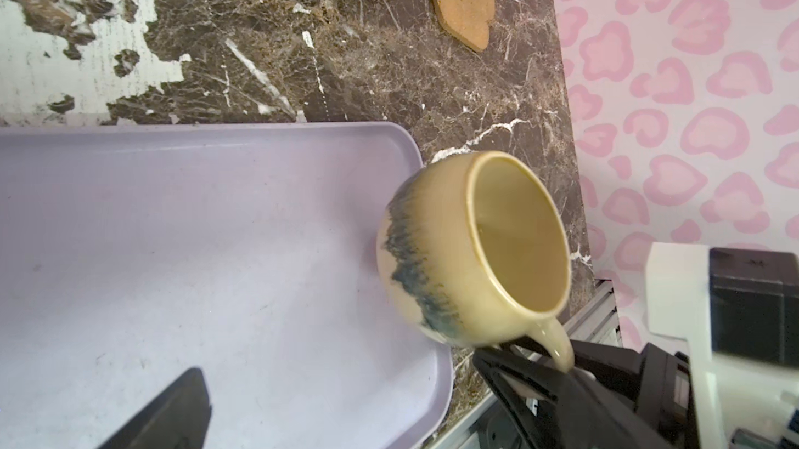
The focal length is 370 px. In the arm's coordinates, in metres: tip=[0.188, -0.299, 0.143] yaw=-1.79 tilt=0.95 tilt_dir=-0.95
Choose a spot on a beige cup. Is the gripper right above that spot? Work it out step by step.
Beige cup: at (472, 251)
Going straight down, the gripper lands at: (198, 325)
Offset right in the picture ≈ 0.076 m
Offset up in the picture ≈ 0.032 m
Picture right, in the arm's axes = (cos(yaw), sin(yaw)) = (cos(-1.79), sin(-1.79)) = (-0.217, -0.976)
Picture up, in the arm's axes = (-sin(yaw), cos(yaw)) = (0.976, -0.217)
Move = offset right × picture right + offset up × picture up = 0.076 × (-0.217, -0.976) + 0.032 × (0.976, -0.217) = (0.015, -0.081) m
Target = tip + move = (0.188, -0.299) + (0.015, -0.081) = (0.203, -0.380) m
Length of the move = √(0.015² + (-0.081)²) = 0.082 m
Lined up (within 0.02 m)? 0.082 ≥ 0.02, so no
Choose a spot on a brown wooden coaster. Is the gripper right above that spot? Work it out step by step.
Brown wooden coaster: at (465, 7)
Going straight down, the gripper lands at: (198, 325)
Offset right in the picture ≈ 0.239 m
Offset up in the picture ≈ 0.270 m
Picture right, in the arm's axes = (cos(yaw), sin(yaw)) = (cos(-1.79), sin(-1.79)) = (-0.217, -0.976)
Picture up, in the arm's axes = (-sin(yaw), cos(yaw)) = (0.976, -0.217)
Move = offset right × picture right + offset up × picture up = 0.239 × (-0.217, -0.976) + 0.270 × (0.976, -0.217) = (0.212, -0.292) m
Target = tip + move = (0.188, -0.299) + (0.212, -0.292) = (0.400, -0.591) m
Length of the move = √(0.212² + (-0.292)²) = 0.361 m
Lined up (within 0.02 m)? 0.361 ≥ 0.02, so no
